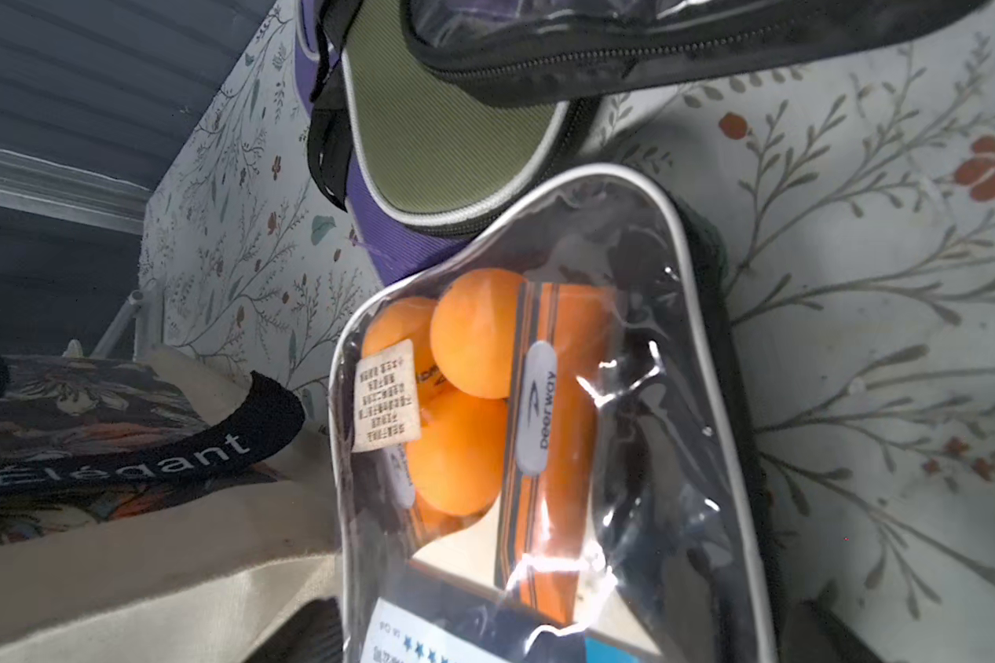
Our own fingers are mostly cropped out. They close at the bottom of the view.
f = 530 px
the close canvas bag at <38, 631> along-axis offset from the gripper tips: 0.04 metres.
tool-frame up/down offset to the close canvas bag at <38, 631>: Down by 0.06 metres.
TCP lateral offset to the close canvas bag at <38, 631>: Left by 0.16 metres.
